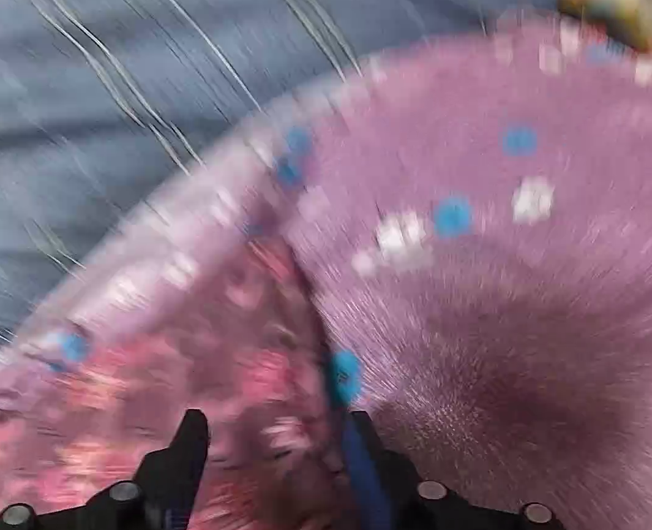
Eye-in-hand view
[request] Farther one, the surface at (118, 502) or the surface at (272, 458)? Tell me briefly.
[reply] Farther: the surface at (272, 458)
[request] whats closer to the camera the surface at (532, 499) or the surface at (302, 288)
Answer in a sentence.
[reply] The surface at (532, 499) is nearer the lens.
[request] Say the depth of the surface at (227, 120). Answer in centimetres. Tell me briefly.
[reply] 26.6 cm or so.
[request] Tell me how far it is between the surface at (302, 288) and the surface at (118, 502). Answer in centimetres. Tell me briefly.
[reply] About 12.0 cm.
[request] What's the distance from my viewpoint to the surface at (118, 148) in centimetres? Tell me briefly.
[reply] Roughly 25.9 cm.
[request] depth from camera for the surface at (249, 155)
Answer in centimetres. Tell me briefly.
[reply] 26.2 cm from the camera.
